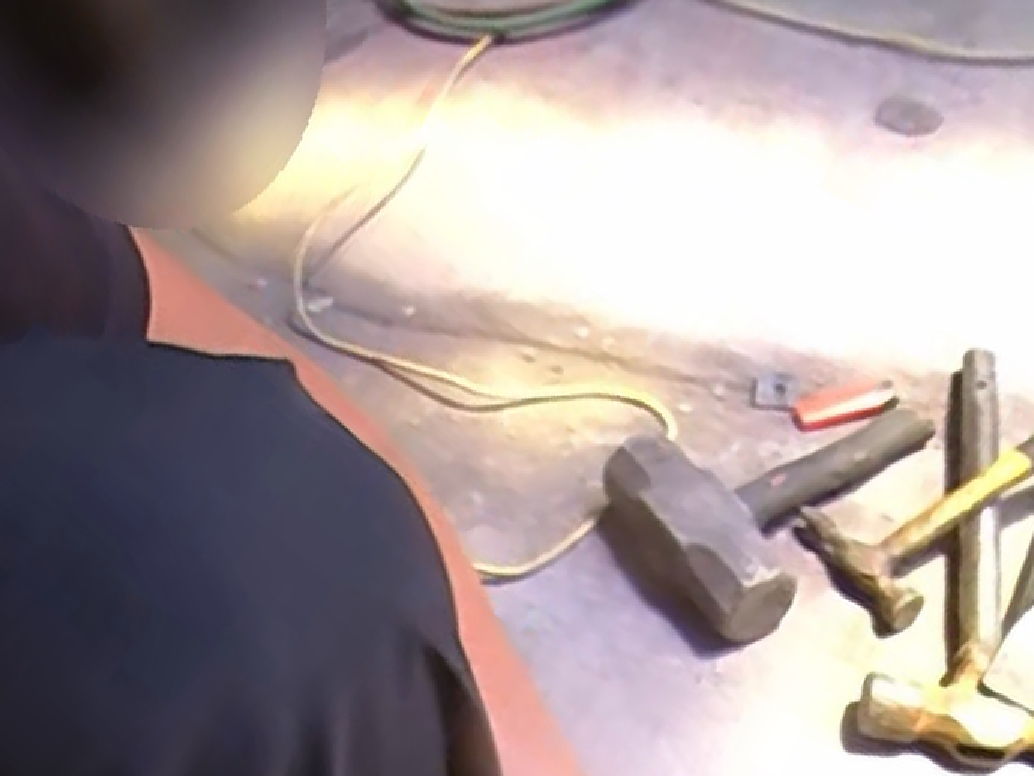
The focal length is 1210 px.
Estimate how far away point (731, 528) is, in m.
0.822
